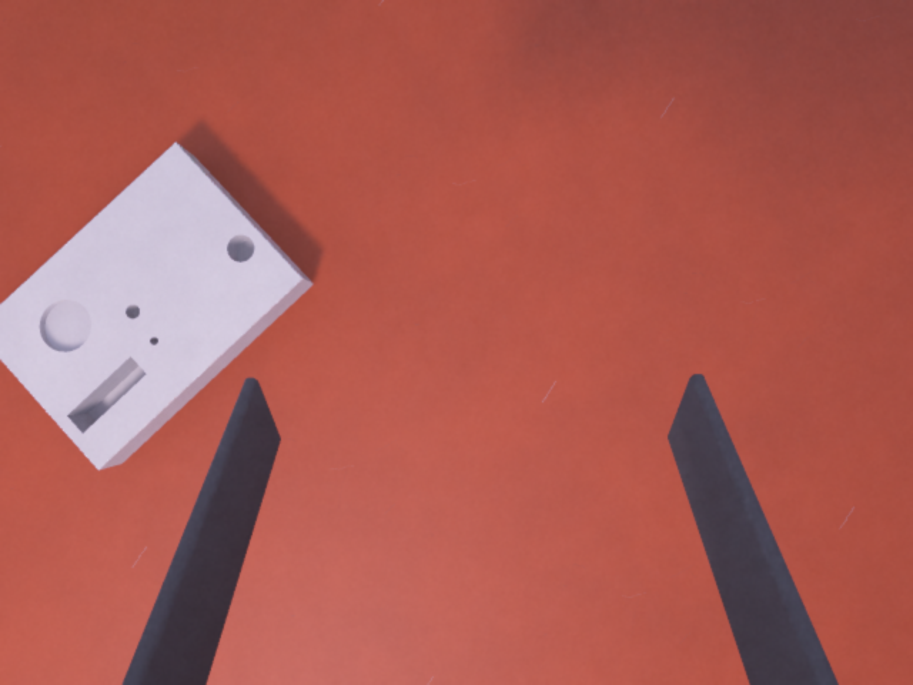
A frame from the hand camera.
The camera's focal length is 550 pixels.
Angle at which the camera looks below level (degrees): 87
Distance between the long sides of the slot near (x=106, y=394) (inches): 0.5
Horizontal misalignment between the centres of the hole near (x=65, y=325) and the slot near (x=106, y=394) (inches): 1.6
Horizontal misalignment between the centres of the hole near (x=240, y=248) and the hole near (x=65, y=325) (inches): 3.7
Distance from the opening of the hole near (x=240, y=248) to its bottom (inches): 0.4
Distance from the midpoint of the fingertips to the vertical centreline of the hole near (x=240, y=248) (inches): 5.2
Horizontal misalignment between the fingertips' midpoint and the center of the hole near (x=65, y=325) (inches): 8.0
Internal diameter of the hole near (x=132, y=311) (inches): 0.3
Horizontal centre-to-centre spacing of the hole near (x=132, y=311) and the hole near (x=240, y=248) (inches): 2.4
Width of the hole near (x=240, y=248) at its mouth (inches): 0.5
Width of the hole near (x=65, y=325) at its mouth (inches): 1.0
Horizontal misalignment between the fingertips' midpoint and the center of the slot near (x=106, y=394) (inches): 7.0
